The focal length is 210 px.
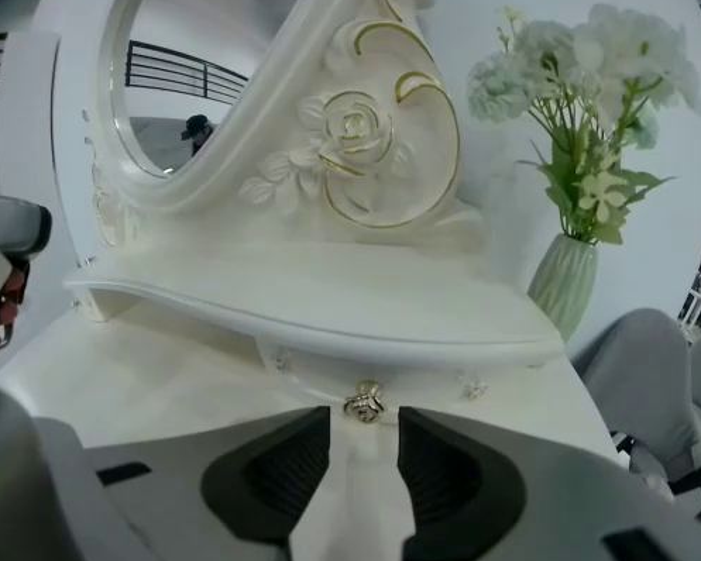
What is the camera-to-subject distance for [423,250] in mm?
182

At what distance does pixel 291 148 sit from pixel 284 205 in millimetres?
54

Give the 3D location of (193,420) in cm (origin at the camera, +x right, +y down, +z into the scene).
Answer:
(-13.2, 11.3, 13.3)

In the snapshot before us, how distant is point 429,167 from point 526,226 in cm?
9.9

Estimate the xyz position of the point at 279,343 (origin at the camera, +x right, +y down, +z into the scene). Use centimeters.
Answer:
(-3.2, 2.8, 9.3)

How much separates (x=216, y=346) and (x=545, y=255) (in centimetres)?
33.0

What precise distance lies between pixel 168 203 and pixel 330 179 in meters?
0.23

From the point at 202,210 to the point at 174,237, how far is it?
78 mm

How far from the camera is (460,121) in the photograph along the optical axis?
0.432ft

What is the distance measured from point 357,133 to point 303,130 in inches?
2.22

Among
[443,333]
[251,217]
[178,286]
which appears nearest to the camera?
[443,333]

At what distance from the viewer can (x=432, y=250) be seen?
0.592 ft

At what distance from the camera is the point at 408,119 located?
14.4cm

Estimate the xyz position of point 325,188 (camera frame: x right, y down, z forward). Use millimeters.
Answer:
(-23, -82, 183)

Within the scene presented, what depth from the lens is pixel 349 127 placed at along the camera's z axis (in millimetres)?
144

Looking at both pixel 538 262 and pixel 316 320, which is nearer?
pixel 316 320

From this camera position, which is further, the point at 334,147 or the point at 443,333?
the point at 334,147

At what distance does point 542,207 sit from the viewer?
138mm

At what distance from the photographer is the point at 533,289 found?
14.4cm

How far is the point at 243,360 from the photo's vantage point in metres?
0.19

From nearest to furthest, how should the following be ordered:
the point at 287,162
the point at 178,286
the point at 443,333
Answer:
the point at 443,333
the point at 178,286
the point at 287,162

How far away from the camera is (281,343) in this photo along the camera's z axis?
9.2 cm
